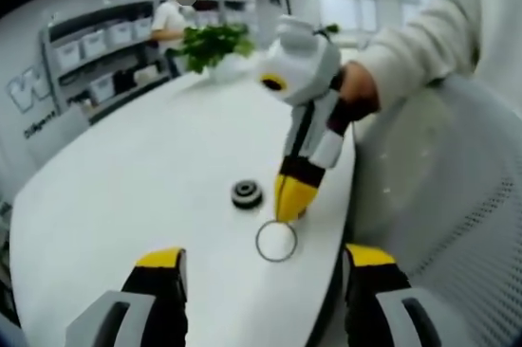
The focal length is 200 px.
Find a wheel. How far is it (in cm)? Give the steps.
Pixel: (248, 194)
Endpoints: (231, 194), (262, 194)
Size in pixels = 262 − 231 = 31 px
Real size ≈ 4.1 cm
Distance = focal length × real size / size in pixels = 200 × 4.1 / 31 = 26.5 cm
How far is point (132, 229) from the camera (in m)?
0.246
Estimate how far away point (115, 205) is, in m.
0.294
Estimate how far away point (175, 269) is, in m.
0.078
